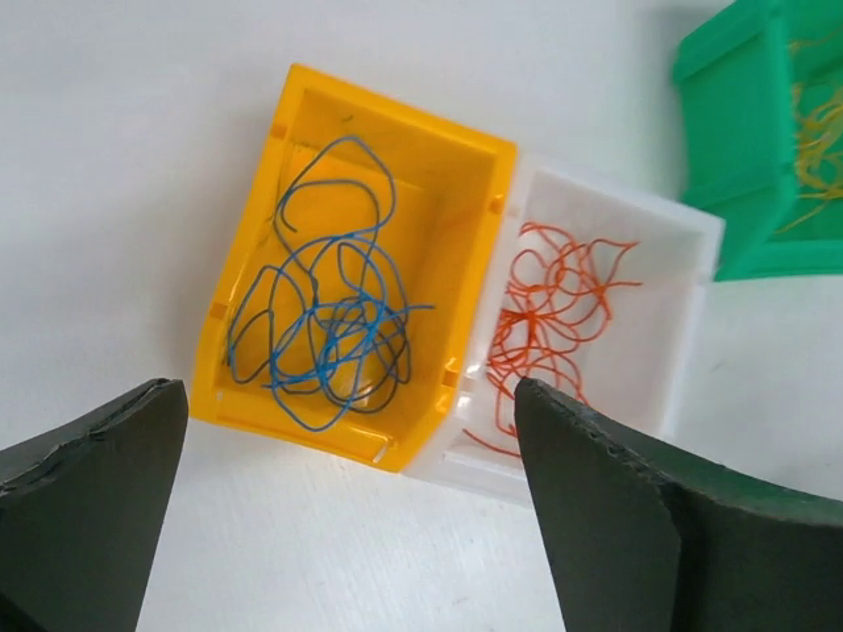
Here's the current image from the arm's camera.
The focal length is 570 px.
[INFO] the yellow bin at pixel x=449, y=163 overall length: 174 millimeters
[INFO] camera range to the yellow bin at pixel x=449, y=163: 302 millimeters
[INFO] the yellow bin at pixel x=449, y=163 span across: 116 millimeters
